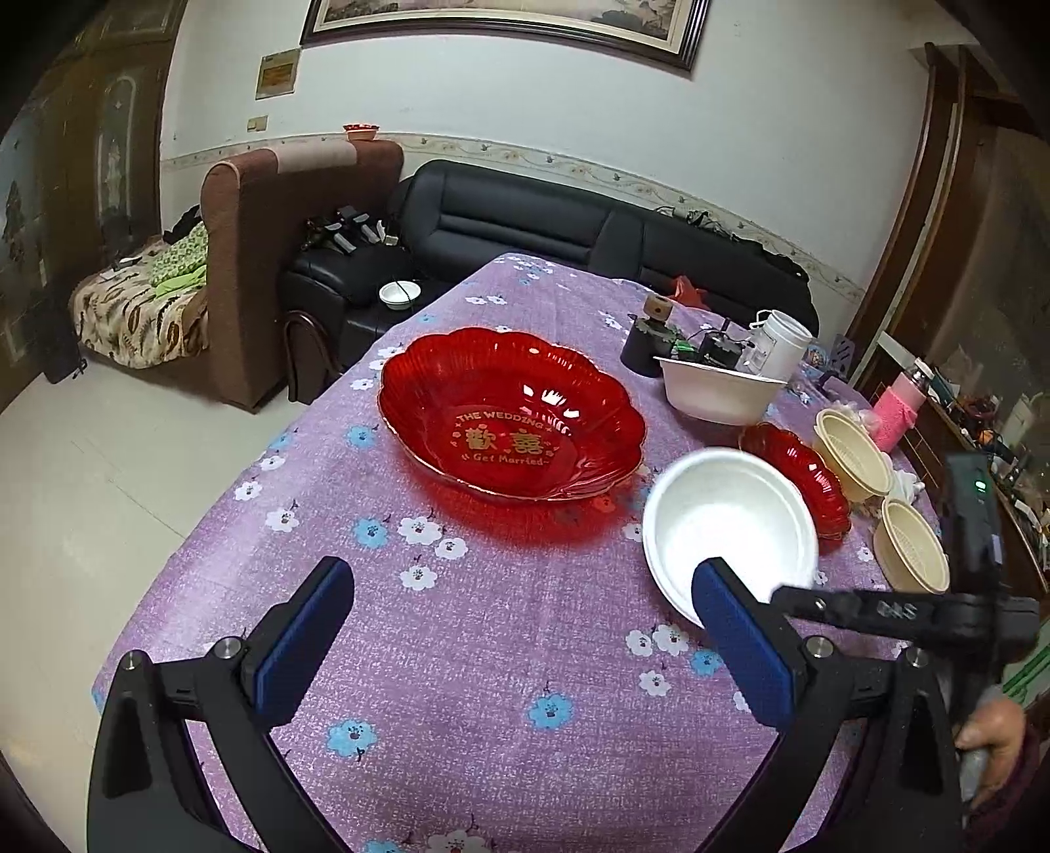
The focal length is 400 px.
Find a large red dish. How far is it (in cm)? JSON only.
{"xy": [508, 420], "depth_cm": 33.8}
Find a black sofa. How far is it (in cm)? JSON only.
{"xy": [558, 224], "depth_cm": 137.1}
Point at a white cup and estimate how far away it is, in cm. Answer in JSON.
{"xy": [777, 341], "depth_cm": 52.5}
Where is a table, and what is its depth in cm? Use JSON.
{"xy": [459, 689], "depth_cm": 17.5}
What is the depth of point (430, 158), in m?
1.476
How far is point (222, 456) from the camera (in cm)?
110.3
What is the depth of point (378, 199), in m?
1.414
